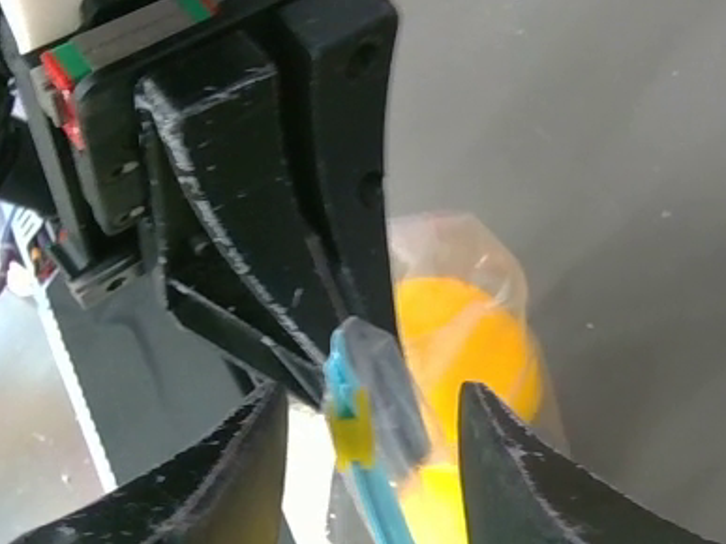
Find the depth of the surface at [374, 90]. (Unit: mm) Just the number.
149
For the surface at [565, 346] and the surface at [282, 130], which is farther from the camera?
surface at [565, 346]
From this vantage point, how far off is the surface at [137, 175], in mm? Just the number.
150
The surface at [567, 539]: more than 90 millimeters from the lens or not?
nope
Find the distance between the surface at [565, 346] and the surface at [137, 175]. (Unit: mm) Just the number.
232
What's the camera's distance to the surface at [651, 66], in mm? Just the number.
336
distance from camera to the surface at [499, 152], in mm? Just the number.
373
